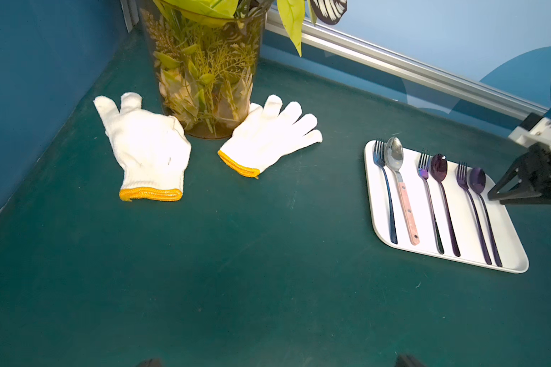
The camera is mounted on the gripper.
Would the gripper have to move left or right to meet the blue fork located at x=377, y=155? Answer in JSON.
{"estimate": "right"}
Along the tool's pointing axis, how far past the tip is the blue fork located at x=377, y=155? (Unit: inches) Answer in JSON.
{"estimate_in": 14.9}
